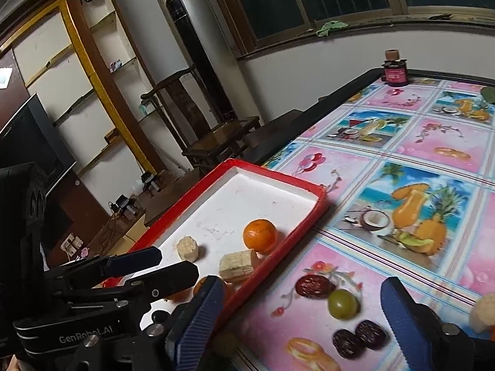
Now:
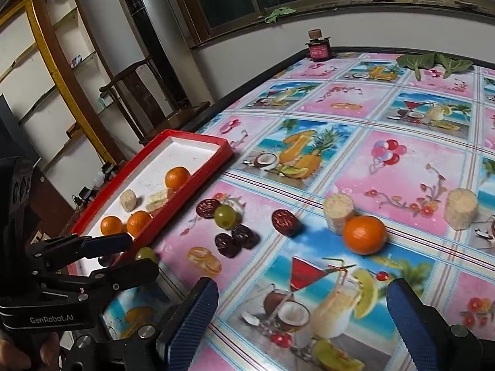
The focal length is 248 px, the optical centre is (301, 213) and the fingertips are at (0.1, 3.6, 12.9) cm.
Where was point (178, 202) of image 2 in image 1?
[266, 271]
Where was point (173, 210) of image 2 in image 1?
[259, 280]
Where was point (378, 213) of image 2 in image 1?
out of view
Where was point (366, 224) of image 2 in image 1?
out of view
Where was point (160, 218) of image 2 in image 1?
[243, 293]
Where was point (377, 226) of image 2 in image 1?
out of view
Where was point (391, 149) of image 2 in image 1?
out of view
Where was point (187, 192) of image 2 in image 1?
[277, 258]
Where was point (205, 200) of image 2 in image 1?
[308, 276]
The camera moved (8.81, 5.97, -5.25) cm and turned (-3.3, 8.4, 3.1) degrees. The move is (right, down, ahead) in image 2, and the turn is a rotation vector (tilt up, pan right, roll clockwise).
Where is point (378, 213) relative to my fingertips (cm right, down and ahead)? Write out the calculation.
In image 1: out of view, so can't triangulate
Depth by eye ≈ 21.9 cm
Right of the camera ≈ 7.0 cm
Down from the camera ≈ 0.0 cm
Offset = (right, down, depth) − fingertips = (7.0, 0.0, 21.9) − (0.1, 3.6, 12.9) = (6.9, -3.6, 9.0) cm
Between the fingers? no
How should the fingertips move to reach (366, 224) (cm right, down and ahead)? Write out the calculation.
In image 1: out of view, so can't triangulate
Depth by eye ≈ 18.3 cm
Right of the camera = (x − centre x) × depth ÷ focal length = (366 − 301) × 18.3 ÷ 248 = 4.8 cm
Down from the camera = (y − centre y) × depth ÷ focal length = (224 − 213) × 18.3 ÷ 248 = 0.8 cm
Offset = (right, down, depth) − fingertips = (4.8, 0.8, 18.3) − (0.1, 3.6, 12.9) = (4.7, -2.8, 5.4) cm
Between the fingers? no
